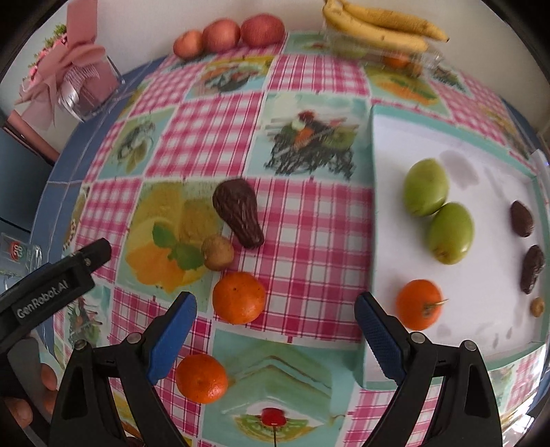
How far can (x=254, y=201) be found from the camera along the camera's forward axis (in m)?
0.148

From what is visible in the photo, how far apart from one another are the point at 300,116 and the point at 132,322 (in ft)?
0.864

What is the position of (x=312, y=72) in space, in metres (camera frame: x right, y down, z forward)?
(0.050, -0.210, 0.206)

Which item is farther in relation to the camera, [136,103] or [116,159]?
[136,103]

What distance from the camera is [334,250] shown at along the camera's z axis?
150mm

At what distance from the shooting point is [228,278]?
0.428 feet

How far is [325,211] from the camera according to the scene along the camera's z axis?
0.160 meters

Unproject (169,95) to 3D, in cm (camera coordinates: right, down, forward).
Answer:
(-15.9, -21.5, 23.9)

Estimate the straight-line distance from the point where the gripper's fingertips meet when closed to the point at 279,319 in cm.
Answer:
2.6

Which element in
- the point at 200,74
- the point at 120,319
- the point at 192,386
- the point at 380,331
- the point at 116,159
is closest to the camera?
the point at 380,331

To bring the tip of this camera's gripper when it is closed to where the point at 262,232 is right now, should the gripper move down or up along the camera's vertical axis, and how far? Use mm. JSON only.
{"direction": "up", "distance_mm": 39}

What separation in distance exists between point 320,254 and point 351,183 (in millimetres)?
65

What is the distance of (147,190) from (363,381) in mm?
251

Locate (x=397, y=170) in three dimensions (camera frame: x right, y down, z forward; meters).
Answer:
(0.109, -0.059, 0.157)

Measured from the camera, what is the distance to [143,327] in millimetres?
153

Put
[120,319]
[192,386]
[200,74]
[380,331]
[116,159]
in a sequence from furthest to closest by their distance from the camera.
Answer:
[200,74], [116,159], [120,319], [192,386], [380,331]

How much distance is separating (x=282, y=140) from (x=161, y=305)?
185mm

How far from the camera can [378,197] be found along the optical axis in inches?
6.03

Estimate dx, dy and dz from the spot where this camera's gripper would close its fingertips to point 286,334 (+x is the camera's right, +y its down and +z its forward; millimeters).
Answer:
(7, 33, 9)

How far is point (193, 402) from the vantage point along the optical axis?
126 mm

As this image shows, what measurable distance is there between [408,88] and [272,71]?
18.3 centimetres

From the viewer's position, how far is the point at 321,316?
0.454 feet

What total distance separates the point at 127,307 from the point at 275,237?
15.9cm

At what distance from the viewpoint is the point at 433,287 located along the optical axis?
0.344ft

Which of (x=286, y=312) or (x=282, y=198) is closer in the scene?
(x=286, y=312)

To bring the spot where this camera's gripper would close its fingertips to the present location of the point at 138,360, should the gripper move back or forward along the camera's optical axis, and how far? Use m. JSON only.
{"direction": "back", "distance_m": 0.075}
